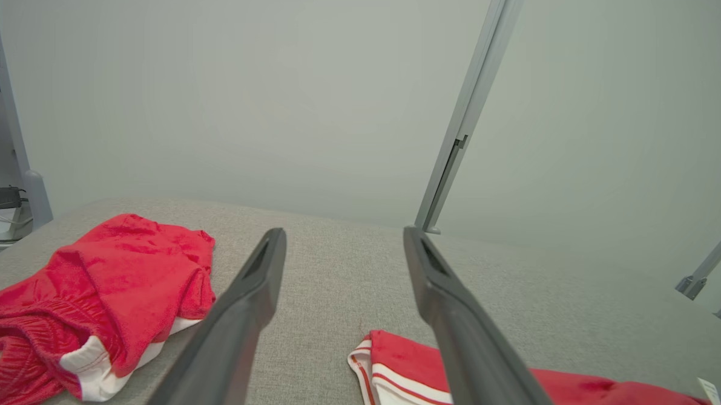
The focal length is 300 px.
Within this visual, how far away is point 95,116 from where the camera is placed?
616 mm

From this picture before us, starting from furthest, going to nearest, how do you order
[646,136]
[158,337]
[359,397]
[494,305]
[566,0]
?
[646,136] → [566,0] → [494,305] → [359,397] → [158,337]

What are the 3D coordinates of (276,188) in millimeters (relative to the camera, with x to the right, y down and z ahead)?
(-208, -35, 731)

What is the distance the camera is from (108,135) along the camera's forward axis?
635mm

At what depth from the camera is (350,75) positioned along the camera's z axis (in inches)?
25.54

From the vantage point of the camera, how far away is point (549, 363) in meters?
0.287

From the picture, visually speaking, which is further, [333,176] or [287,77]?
[333,176]

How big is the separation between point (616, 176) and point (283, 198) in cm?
90.6

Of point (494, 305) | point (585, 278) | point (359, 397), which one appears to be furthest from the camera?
point (585, 278)

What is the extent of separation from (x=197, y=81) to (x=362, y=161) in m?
0.397

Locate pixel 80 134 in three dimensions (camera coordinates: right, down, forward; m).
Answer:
(-0.624, -0.154, 0.627)

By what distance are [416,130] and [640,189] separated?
2.261ft

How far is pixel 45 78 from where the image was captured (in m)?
0.572

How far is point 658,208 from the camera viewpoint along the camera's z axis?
0.873m

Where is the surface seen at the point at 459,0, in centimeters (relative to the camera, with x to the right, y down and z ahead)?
(20.0, -41.2, 61.4)

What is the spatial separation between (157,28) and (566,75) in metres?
0.887

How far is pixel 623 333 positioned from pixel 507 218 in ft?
1.679

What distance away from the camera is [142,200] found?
435 millimetres

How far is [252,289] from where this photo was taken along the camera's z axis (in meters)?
0.073

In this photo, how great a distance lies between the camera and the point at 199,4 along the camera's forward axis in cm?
56.1

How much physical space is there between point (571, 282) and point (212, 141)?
746mm

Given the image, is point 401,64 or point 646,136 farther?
point 646,136

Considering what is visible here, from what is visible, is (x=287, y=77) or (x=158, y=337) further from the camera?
(x=287, y=77)
